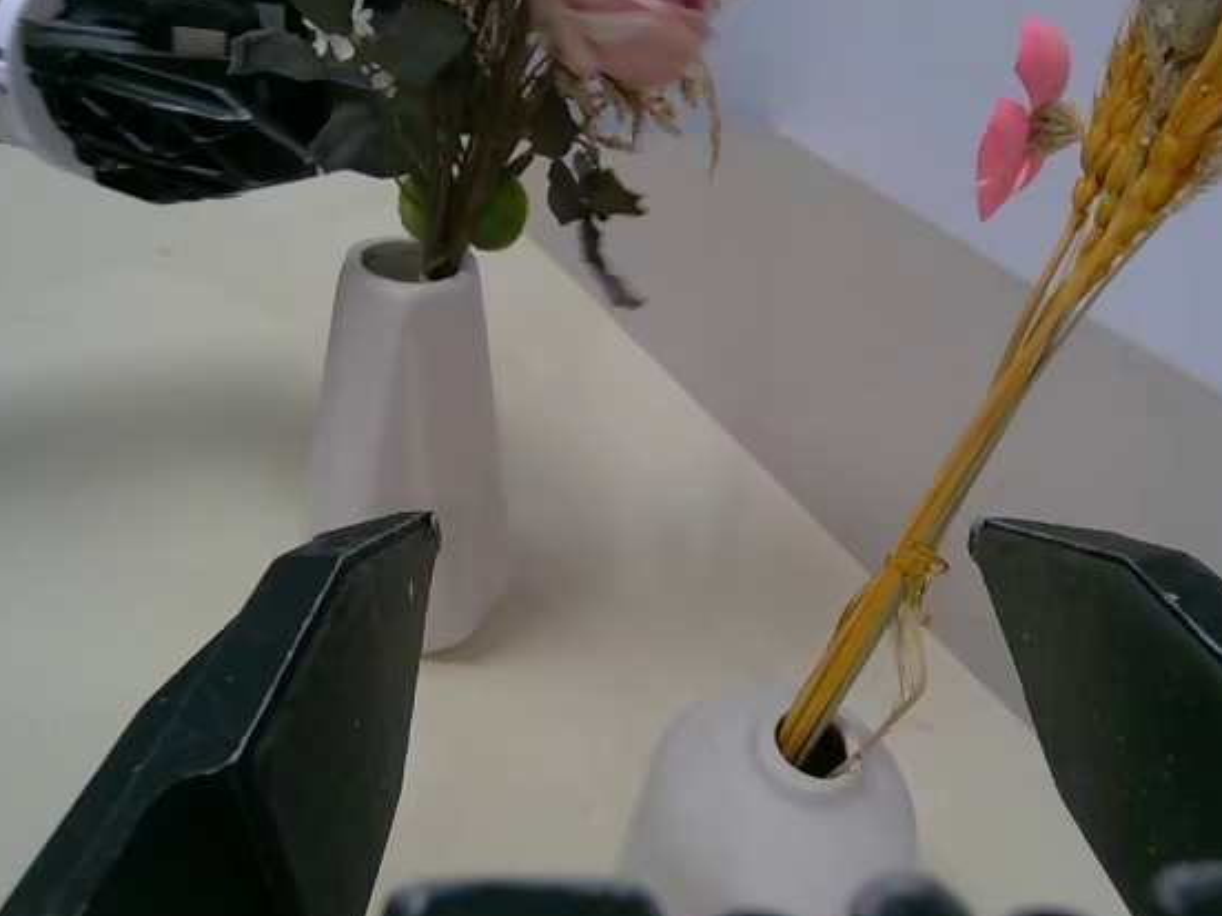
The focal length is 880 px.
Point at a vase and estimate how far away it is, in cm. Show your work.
Pixel: (406, 424)
Edge pixels: (313, 452), (498, 439)
Size in pixels = √((498 − 313)² + (452 − 439)²) = 185 px
Real size ≈ 6.6 cm
Depth = focal length × real size ÷ size in pixels = 880 × 6.6 ÷ 185 = 31.4 cm
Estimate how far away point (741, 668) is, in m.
0.37
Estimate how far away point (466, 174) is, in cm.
24.9
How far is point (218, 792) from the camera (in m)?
0.06
